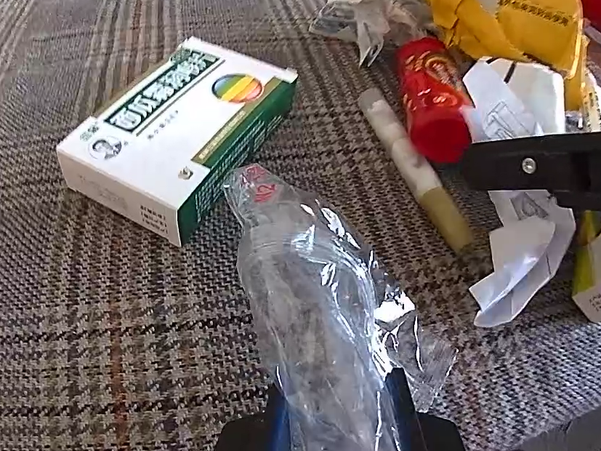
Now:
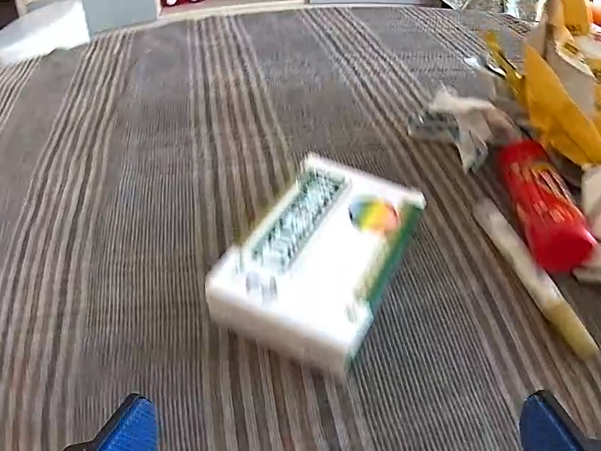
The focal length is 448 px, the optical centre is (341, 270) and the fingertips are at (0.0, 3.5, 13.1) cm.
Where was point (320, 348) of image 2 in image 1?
[155, 212]
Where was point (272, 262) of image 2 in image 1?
[122, 129]
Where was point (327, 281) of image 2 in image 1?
[171, 147]
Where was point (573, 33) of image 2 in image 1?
out of view
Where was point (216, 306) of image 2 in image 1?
[66, 169]
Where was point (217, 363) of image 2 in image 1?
[65, 227]
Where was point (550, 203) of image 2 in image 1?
[436, 90]
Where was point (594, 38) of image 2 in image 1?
out of view
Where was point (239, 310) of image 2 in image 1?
[83, 171]
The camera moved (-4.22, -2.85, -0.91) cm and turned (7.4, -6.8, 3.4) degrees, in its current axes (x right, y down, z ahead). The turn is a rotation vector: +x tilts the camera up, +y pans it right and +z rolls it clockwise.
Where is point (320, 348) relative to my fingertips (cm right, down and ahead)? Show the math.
Match in image 1: (155, 212)
Lens distortion: too large to triangulate
Estimated depth ≈ 17.0 cm
Right of the camera = (x - centre x) · depth / focal length = (320 - 341) · 17.0 / 448 = -0.8 cm
Down from the camera = (y - centre y) · depth / focal length = (348 - 270) · 17.0 / 448 = 3.0 cm
From the fingertips = (right, down, depth) - fingertips = (-0.8, 3.0, 17.0) - (0.0, 3.5, 13.1) = (-0.8, -0.5, 3.9) cm
If I closed now, would that point be between the fingertips? no
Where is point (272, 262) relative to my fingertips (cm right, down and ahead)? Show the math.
Match in image 1: (122, 129)
Lens distortion: too large to triangulate
Estimated depth ≈ 18.3 cm
Right of the camera = (x - centre x) · depth / focal length = (272 - 341) · 18.3 / 448 = -2.8 cm
Down from the camera = (y - centre y) · depth / focal length = (262 - 270) · 18.3 / 448 = -0.3 cm
From the fingertips = (right, down, depth) - fingertips = (-2.8, -0.3, 18.3) - (0.0, 3.5, 13.1) = (-2.8, -3.8, 5.2) cm
If I closed now, would that point be between the fingertips? no
